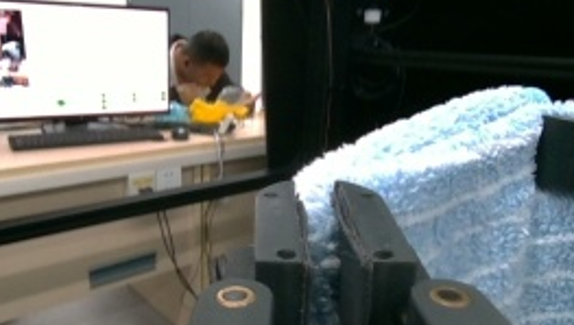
(1) What depth does the camera see the seated person located at column 201, row 66 at in cm?
Solution: Maybe 184 centimetres.
(2) Give me the direct distance from the seated person located at column 201, row 66 to the spot at column 287, row 210. (Unit: cm)
Solution: approx 181 centimetres
(3) Give me the range from the camera to the spot at column 287, row 210. (Unit: cm)
Solution: I'd say 10 centimetres.
